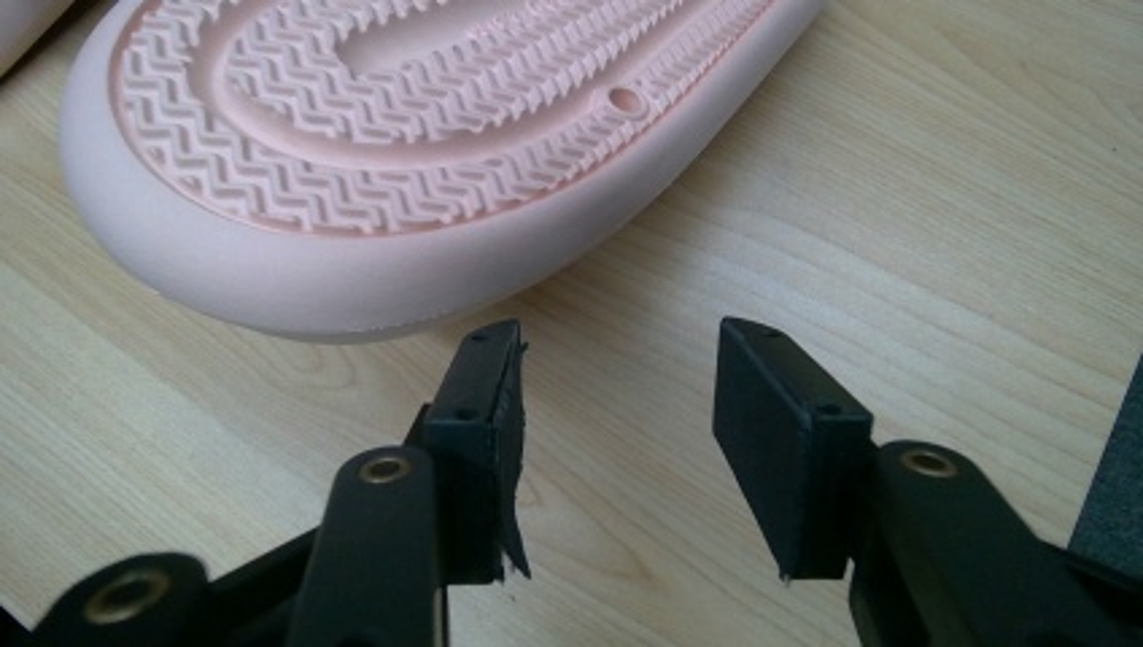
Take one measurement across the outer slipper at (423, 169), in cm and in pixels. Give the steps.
Real size ≈ 12.7 cm
Edge pixels: (66, 169), (683, 169)
Apparent size = 683 - 66 = 617 px
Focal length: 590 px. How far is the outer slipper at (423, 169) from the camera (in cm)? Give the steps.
Depth = focal length × real size / apparent size = 590 × 12.7 / 617 = 12.1 cm
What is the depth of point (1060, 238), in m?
0.205
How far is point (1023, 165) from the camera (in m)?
0.214
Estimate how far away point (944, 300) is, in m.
0.201
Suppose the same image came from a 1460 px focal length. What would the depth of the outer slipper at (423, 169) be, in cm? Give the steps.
Depth = focal length × real size / apparent size = 1460 × 12.7 / 617 = 30.1 cm
